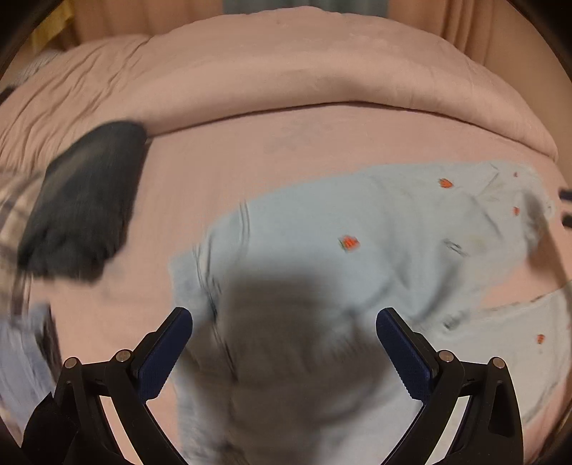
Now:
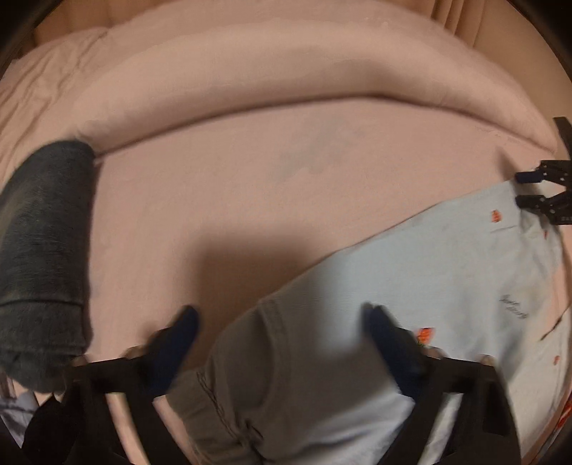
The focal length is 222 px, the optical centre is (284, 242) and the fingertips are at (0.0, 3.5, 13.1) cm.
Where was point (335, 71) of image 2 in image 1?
[316, 85]
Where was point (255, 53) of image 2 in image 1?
[260, 74]
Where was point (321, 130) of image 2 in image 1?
[302, 125]
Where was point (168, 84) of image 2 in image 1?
[203, 93]
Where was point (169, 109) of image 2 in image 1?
[203, 109]
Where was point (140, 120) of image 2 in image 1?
[183, 114]
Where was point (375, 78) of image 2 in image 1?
[346, 89]
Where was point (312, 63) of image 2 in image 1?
[299, 80]
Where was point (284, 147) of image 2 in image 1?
[274, 135]
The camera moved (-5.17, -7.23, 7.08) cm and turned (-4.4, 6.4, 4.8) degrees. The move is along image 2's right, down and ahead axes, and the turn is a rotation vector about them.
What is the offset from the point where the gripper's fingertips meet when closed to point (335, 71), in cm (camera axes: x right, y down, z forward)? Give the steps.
In image 1: (316, 85)
Lens distortion: too large to triangulate
Depth ≈ 16.6 cm
Right of the camera ≈ 5.0 cm
Down from the camera ≈ -16.8 cm
Offset = (right, down, depth) - fingertips = (5.0, -16.8, 16.6) - (0.0, 3.5, 13.1) = (5.0, -20.3, 3.5) cm
If I closed now, would that point be between the fingertips? no
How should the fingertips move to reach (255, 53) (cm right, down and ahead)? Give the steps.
In image 1: (260, 74)
Lens distortion: too large to triangulate
Depth ≈ 14.2 cm
Right of the camera ≈ -2.6 cm
Down from the camera ≈ -16.9 cm
Offset = (right, down, depth) - fingertips = (-2.6, -16.9, 14.2) - (0.0, 3.5, 13.1) = (-2.6, -20.4, 1.1) cm
If I closed now, would that point be between the fingertips? no
